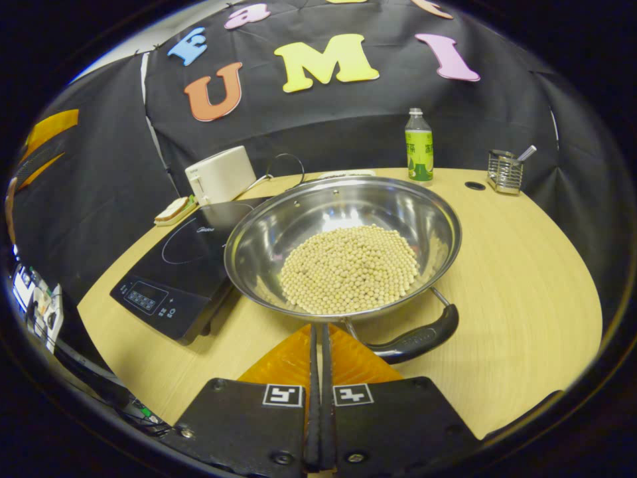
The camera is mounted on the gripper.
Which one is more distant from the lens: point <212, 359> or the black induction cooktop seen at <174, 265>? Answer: the black induction cooktop seen at <174, 265>
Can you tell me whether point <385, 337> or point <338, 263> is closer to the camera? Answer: point <385, 337>
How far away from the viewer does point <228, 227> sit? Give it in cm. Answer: approximately 35.5 centimeters
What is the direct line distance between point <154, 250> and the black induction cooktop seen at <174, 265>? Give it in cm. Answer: approximately 12.1 centimeters
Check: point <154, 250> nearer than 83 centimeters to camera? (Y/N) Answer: Y
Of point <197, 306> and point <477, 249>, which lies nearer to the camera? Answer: point <197, 306>
